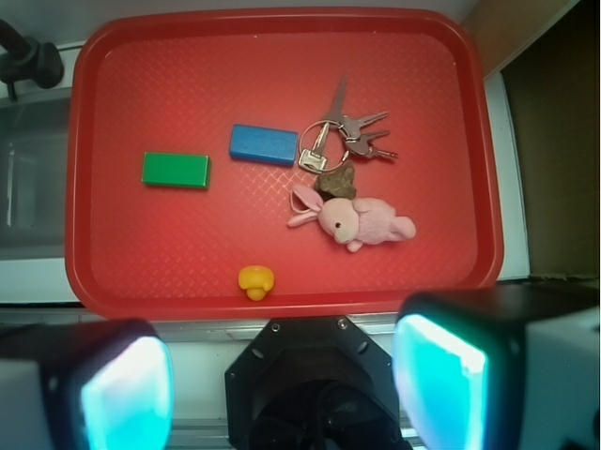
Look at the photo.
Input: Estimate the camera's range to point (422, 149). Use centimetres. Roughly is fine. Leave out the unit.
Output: 30
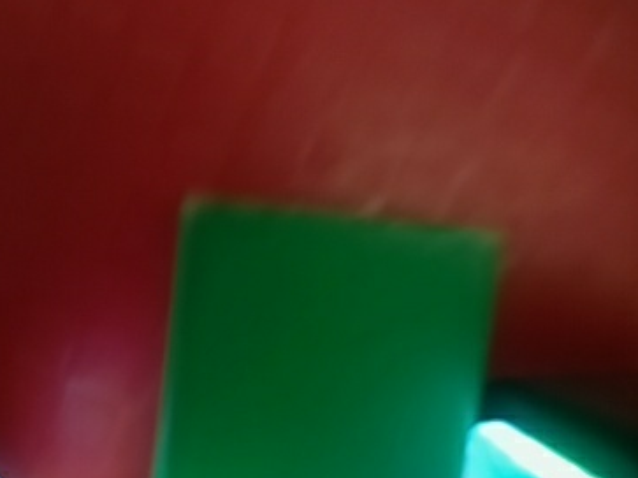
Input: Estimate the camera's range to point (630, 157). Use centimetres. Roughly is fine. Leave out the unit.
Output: 9
